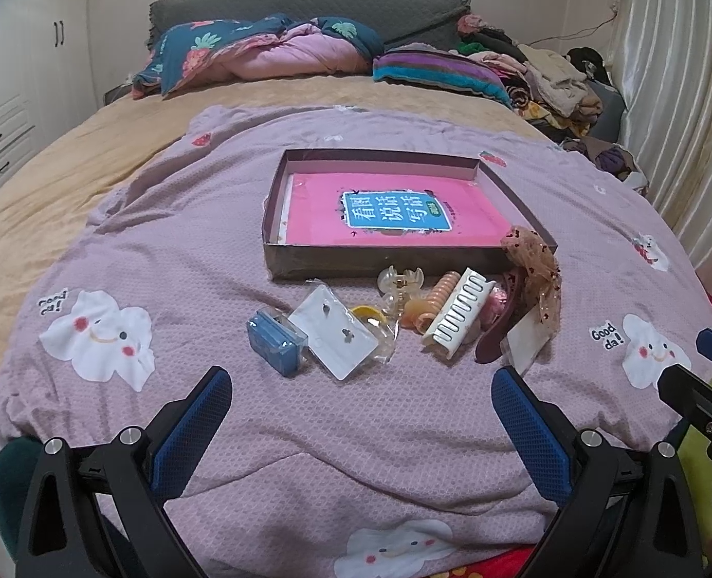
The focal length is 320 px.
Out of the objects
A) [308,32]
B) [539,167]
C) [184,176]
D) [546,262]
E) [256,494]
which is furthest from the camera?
[308,32]

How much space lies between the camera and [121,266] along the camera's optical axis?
0.275 m

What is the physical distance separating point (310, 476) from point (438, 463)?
0.083 meters

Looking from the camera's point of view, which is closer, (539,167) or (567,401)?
(567,401)

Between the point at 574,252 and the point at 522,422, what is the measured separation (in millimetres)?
373

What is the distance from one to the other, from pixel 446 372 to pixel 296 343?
0.113 meters

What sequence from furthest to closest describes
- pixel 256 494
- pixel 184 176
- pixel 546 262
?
pixel 184 176
pixel 546 262
pixel 256 494

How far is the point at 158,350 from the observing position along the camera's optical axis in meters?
0.223

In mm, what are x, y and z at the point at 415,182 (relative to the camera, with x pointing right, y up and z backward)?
(86, 154, -436)

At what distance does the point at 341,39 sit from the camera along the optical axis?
1.043m

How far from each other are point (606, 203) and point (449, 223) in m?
0.430

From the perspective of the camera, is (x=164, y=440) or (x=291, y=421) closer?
(x=164, y=440)

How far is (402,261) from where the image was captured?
279 mm

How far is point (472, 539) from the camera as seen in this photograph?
17.0cm

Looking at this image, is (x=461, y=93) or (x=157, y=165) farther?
(x=461, y=93)

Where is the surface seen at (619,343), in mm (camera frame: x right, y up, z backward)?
(281, -60, -248)

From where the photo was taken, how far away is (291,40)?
102.8cm

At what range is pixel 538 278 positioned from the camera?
224mm

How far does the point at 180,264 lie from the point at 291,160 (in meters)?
0.229

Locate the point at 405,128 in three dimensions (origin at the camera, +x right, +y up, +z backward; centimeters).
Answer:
(10.5, 34.3, -61.0)

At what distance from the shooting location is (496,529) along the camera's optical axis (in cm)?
17.2

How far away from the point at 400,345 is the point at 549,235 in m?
0.220

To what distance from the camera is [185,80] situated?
95.3cm
